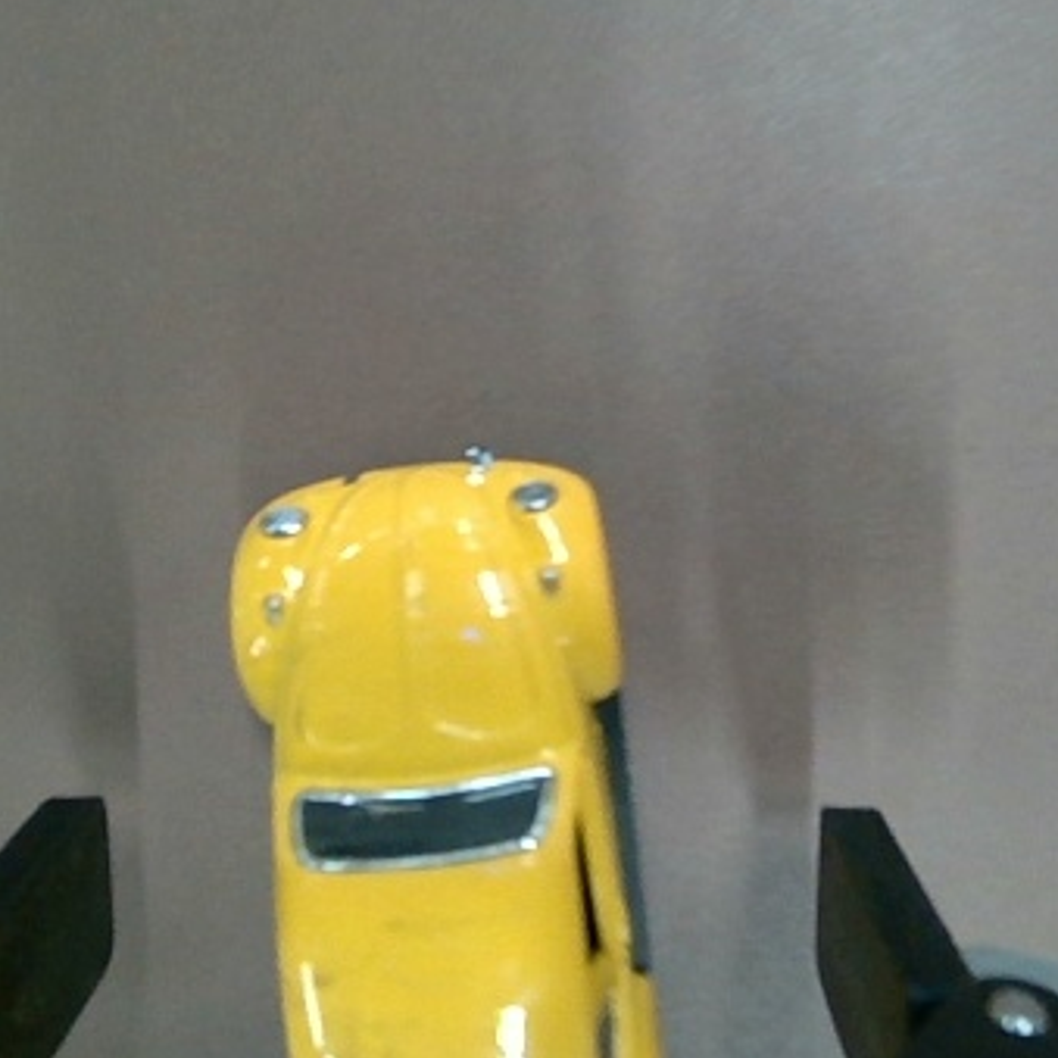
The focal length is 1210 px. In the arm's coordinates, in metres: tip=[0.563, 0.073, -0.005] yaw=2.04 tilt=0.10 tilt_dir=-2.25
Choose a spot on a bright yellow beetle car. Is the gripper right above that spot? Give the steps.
Bright yellow beetle car: pixel (426, 607)
Where the gripper would land: (474, 831)
Offset right in the picture ≈ -0.002 m
Offset up in the picture ≈ 0.037 m
Picture right, in the arm's axes = (cos(yaw), sin(yaw)) = (cos(2.04), sin(2.04)) = (-0.452, 0.892)
Picture up, in the arm's axes = (-sin(yaw), cos(yaw)) = (-0.892, -0.452)
Move = offset right × picture right + offset up × picture up = -0.002 × (-0.452, 0.892) + 0.037 × (-0.892, -0.452) = (-0.032, -0.019) m
Target = tip + move = (0.563, 0.073) + (-0.032, -0.019) = (0.531, 0.054) m
Distance to move = √((-0.032)² + (-0.019)²) = 0.037 m
Lined up (within 0.02 m)? 0.037 ≥ 0.02, so no
